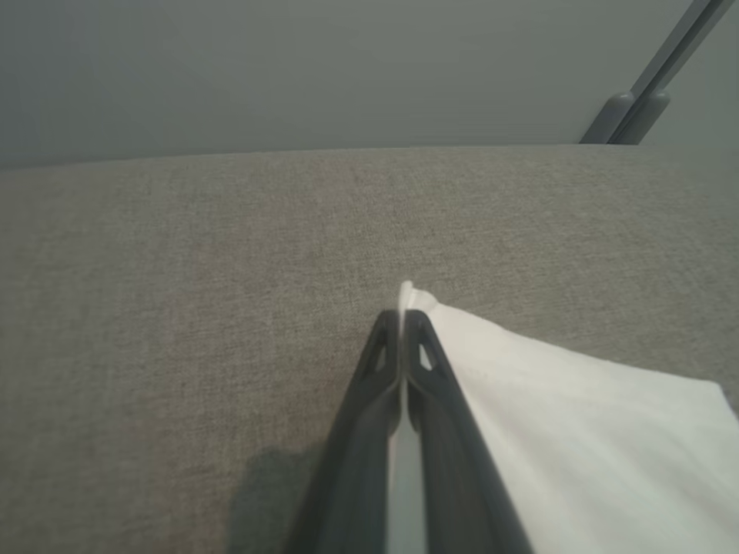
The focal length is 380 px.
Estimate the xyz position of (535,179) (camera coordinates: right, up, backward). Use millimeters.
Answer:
(88, 52, -195)

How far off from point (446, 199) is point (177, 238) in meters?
0.114

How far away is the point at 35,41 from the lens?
32.1 cm

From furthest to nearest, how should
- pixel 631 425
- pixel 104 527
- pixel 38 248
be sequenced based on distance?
pixel 38 248, pixel 631 425, pixel 104 527

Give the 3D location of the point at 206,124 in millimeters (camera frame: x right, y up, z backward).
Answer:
(-172, 162, -415)

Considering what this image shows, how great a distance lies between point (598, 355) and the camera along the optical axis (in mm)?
137

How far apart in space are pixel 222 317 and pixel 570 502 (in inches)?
4.88

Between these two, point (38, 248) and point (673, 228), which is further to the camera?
point (673, 228)

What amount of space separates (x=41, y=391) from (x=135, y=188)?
84 millimetres

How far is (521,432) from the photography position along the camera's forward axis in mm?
117

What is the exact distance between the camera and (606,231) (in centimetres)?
17.7

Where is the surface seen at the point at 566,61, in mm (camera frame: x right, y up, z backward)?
(234, 257, -422)

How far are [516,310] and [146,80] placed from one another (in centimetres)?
40.1

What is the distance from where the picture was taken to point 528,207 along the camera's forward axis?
0.591ft

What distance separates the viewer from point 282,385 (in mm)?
121

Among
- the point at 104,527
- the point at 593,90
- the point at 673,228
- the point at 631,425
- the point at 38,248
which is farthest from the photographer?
the point at 593,90

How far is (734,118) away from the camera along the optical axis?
55.8 cm

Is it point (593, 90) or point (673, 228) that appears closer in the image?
point (673, 228)

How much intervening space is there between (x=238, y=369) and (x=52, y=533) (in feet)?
0.186

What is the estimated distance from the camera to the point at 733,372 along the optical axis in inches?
5.42

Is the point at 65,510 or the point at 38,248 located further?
the point at 38,248

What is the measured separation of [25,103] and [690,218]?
0.543 meters

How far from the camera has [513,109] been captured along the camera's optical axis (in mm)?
475
